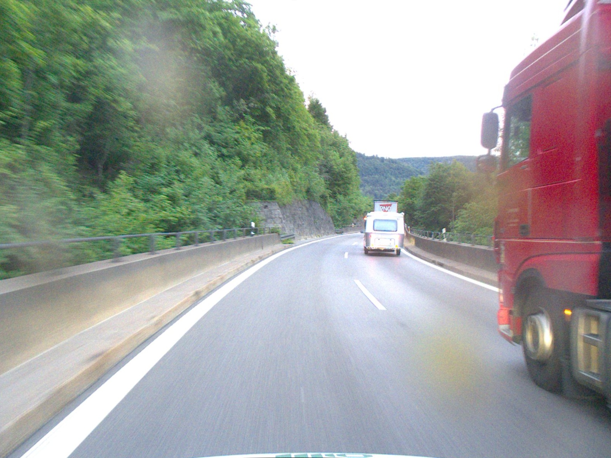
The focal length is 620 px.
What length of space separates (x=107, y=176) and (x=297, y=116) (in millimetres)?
37538

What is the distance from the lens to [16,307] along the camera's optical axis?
5.78 meters

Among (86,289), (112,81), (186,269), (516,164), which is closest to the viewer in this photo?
(516,164)

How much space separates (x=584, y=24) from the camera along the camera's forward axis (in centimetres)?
550

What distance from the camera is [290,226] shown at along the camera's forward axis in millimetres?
49366

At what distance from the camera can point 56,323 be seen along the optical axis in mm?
6674

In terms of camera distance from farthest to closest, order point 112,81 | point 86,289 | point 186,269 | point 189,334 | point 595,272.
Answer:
point 112,81, point 186,269, point 189,334, point 86,289, point 595,272

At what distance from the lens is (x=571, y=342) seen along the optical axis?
5.57 m

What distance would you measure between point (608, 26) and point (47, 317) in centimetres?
588

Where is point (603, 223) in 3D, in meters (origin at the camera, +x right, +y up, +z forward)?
(2.39, 0.04, 5.01)

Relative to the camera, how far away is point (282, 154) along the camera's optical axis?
61816 mm

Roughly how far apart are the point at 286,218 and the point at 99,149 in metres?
17.2

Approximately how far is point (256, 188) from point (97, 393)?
41.9 meters

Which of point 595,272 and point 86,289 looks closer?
point 595,272

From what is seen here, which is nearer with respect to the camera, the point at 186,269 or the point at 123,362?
the point at 123,362

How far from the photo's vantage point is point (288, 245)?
39.9 meters

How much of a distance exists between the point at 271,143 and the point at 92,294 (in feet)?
167

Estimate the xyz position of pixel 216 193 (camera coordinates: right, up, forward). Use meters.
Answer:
(-5.46, 2.06, 37.78)

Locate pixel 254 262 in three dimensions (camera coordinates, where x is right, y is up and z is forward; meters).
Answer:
(-1.94, -1.19, 23.29)

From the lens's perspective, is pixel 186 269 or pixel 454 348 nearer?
pixel 454 348

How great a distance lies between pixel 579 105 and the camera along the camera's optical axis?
550cm

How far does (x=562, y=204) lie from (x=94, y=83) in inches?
1255

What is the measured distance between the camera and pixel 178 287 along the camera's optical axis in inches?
515
